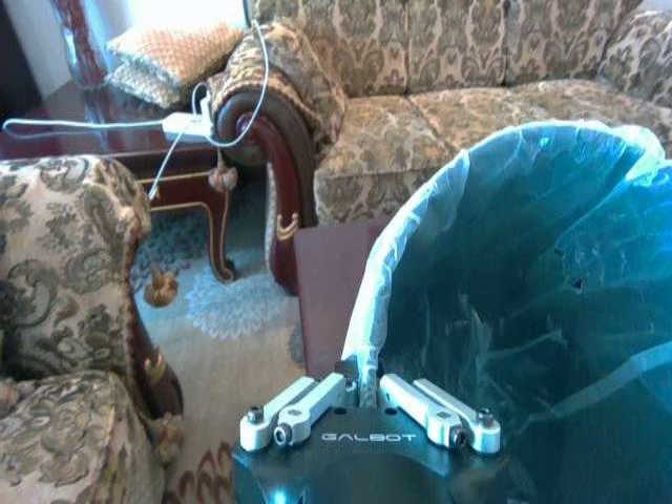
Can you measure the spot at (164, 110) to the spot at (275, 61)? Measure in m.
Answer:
approx. 0.51 metres
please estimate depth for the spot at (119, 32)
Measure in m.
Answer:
approx. 1.71 metres
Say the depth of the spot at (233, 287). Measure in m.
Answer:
approx. 1.46 metres
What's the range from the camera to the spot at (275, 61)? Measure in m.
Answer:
approx. 1.21 metres
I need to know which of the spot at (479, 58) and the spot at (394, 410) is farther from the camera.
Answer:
the spot at (479, 58)
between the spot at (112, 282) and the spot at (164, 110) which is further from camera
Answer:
the spot at (164, 110)
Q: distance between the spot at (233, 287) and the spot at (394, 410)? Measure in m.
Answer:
approx. 1.39 metres
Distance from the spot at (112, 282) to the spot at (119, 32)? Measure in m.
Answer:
approx. 1.51 metres
